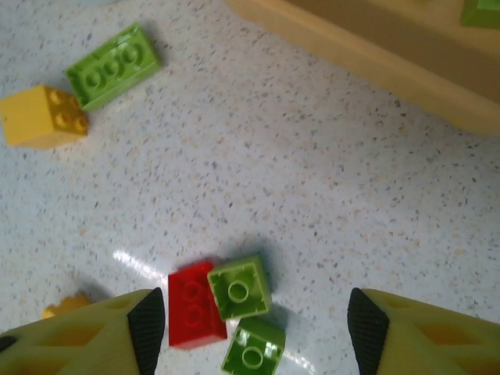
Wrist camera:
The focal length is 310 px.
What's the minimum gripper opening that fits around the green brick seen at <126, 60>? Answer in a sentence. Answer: The real-world width of the green brick seen at <126, 60> is close to 3.3cm.
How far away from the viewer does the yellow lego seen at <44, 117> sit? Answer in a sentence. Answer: From the lens, the yellow lego seen at <44, 117> is about 19.8cm away.
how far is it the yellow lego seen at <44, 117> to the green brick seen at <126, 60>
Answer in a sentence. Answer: The yellow lego seen at <44, 117> and the green brick seen at <126, 60> are 6.5cm apart.
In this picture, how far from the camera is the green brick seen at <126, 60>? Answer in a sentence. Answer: Looking through the camera, the green brick seen at <126, 60> is about 20.9cm away.
